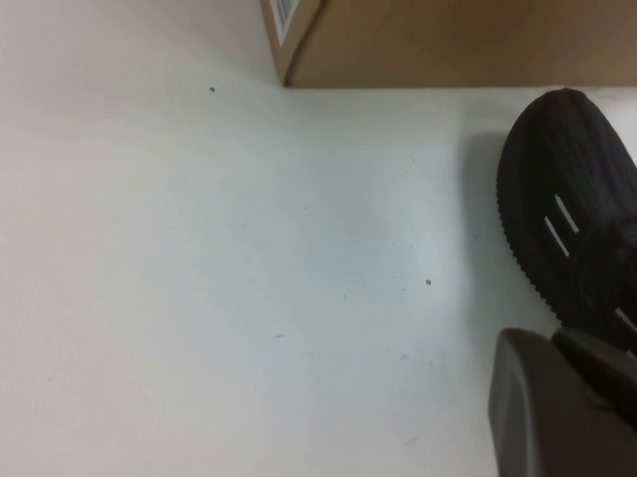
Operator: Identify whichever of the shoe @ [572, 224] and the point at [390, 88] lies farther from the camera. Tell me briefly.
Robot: The point at [390, 88].
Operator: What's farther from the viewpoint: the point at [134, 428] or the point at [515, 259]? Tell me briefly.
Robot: The point at [515, 259] is further.
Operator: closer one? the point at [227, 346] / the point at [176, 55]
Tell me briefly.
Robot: The point at [227, 346] is closest.
